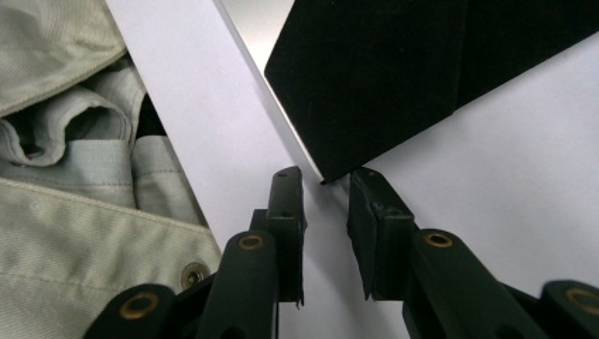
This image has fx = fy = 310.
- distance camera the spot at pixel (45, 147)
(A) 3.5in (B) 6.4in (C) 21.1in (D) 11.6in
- (B) 6.4in
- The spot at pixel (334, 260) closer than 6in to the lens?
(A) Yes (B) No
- (A) Yes
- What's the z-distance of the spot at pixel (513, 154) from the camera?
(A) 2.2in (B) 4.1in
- (B) 4.1in
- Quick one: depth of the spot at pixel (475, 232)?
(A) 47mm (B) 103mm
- (B) 103mm
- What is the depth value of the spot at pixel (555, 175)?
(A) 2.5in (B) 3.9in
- (B) 3.9in
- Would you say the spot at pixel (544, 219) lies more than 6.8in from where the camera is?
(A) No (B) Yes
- (A) No
